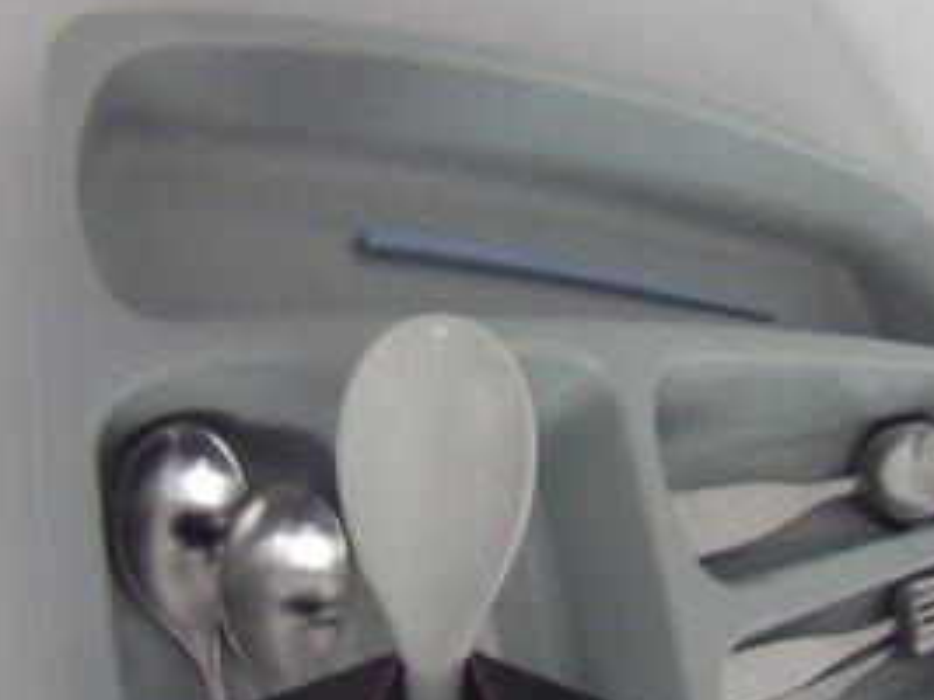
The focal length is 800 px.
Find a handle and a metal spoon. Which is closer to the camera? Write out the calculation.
Handle: pixel (729, 516), depth: about 23.4 cm
Metal spoon: pixel (285, 568), depth: about 14.8 cm
Compare the depths: 14.8 < 23.4
Closer: metal spoon
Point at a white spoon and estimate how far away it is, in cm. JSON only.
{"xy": [456, 505], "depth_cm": 10.8}
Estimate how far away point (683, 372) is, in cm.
18.7
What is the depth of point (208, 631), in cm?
14.6
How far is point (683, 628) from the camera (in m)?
0.157
